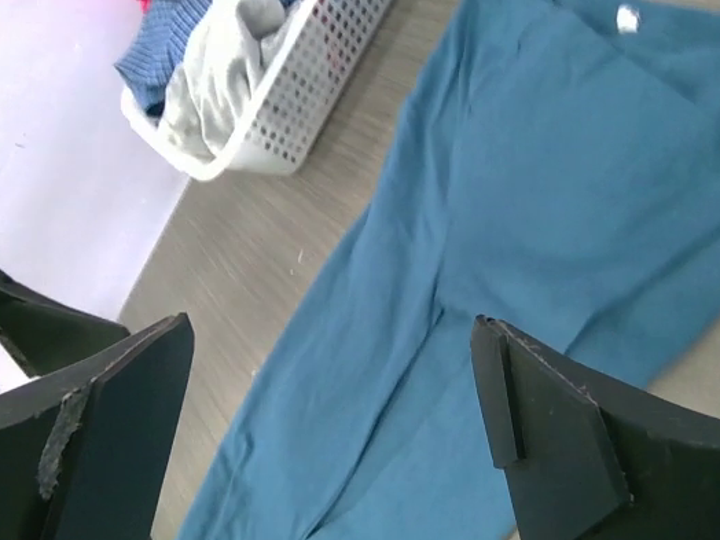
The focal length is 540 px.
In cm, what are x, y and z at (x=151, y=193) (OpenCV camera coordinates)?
(-28.4, -10.5, 72.0)

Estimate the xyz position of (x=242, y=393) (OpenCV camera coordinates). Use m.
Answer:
(-0.112, 0.117, 0.509)

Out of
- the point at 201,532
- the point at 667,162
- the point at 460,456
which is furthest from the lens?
the point at 201,532

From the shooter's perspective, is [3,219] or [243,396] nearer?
[243,396]

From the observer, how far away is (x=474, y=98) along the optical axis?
0.395 metres

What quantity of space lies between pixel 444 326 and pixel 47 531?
314mm

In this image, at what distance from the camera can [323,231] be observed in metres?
0.489

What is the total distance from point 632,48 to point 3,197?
65.4 centimetres

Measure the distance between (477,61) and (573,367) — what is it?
0.351m

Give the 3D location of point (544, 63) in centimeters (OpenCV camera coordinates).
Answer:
(12.4, -13.9, 36.2)

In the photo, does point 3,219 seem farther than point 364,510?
Yes

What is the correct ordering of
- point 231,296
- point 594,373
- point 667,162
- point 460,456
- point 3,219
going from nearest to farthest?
point 594,373 < point 667,162 < point 460,456 < point 231,296 < point 3,219

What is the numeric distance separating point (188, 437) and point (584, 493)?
0.523 metres

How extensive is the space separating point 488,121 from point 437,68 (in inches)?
2.81

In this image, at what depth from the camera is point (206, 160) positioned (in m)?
0.465

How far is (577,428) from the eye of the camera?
0.089 metres

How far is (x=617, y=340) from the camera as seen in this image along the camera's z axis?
0.299 meters

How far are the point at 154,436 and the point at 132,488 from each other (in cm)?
1.4

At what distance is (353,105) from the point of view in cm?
50.2

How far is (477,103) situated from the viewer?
1.284ft

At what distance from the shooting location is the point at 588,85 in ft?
1.117

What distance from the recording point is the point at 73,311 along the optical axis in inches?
13.09

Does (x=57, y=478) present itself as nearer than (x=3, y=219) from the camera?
Yes
